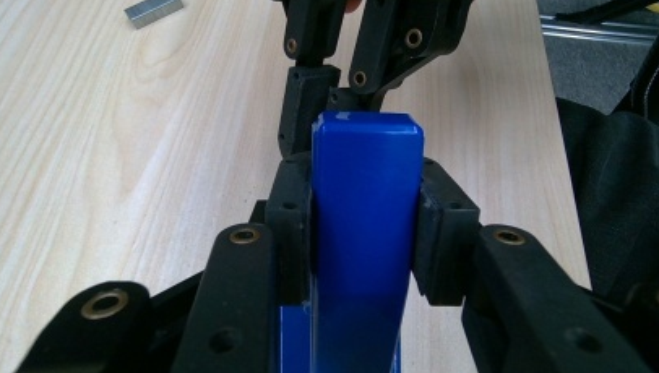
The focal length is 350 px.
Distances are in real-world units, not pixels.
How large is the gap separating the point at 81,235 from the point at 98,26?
0.492ft

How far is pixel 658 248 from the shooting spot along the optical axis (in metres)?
0.205

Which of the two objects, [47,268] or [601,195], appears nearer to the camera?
[47,268]

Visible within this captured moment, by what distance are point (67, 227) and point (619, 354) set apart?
0.221 meters

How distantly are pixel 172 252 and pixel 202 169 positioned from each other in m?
0.047

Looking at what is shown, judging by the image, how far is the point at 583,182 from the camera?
0.220 meters

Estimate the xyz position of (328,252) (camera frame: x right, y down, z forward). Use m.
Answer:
(0.000, 0.015, 0.079)

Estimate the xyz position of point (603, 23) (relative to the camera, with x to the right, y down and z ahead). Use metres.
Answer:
(0.830, -0.496, 1.050)

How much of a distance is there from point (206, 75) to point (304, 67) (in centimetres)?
11.1

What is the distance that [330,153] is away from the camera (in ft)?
0.241

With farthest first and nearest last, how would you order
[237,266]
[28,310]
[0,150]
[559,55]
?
[559,55]
[0,150]
[28,310]
[237,266]

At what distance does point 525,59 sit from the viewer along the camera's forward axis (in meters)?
0.230

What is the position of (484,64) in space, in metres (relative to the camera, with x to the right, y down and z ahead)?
(0.101, -0.080, 0.228)

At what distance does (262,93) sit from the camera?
0.710 feet

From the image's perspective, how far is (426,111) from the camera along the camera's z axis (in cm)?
21.2

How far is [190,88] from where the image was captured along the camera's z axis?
0.218 m

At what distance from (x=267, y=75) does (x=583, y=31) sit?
1.211 m

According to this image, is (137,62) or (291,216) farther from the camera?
(137,62)

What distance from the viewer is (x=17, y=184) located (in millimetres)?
192

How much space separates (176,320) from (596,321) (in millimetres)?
69

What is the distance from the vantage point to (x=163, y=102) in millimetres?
213

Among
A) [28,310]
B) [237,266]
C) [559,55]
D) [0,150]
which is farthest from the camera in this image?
[559,55]

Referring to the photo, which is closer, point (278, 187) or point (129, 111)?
point (278, 187)
